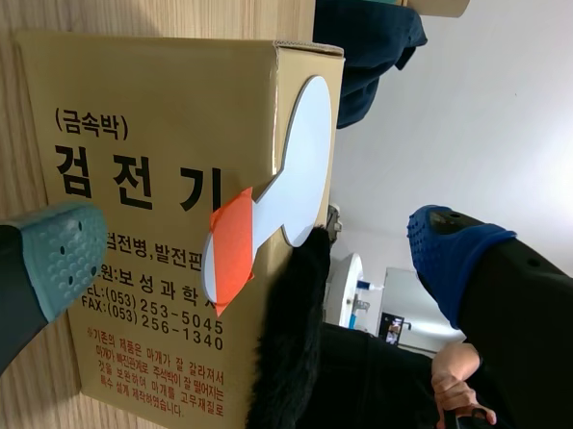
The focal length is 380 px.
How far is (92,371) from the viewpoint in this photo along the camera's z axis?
0.19 metres

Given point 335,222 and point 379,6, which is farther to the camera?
point 335,222

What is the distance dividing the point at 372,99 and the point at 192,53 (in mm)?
628

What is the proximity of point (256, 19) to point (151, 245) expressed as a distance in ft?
0.84

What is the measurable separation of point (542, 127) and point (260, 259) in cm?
160.2

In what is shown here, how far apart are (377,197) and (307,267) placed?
2167 millimetres

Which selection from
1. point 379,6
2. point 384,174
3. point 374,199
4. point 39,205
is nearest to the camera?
point 39,205

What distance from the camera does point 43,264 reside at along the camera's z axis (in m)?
0.09

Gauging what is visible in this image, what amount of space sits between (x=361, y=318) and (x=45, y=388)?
2.62 m

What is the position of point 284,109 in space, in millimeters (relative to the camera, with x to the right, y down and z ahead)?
(-1, -34, 121)

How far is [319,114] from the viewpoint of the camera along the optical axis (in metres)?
0.15

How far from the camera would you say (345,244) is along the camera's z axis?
2799 millimetres

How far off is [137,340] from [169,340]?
19mm

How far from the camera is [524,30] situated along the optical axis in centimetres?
105.9

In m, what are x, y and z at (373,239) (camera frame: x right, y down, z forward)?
(0.634, 0.185, 2.752)

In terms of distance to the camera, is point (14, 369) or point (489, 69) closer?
point (14, 369)

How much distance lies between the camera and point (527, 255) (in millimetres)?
79

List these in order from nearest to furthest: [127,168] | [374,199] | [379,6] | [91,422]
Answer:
[127,168]
[91,422]
[379,6]
[374,199]

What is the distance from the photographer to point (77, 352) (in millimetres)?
192

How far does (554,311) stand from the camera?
0.218ft

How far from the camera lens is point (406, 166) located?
187.5cm

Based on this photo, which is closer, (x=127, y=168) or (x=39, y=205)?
(x=127, y=168)

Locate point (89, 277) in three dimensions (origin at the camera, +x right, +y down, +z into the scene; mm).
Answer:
(-56, 18, 107)
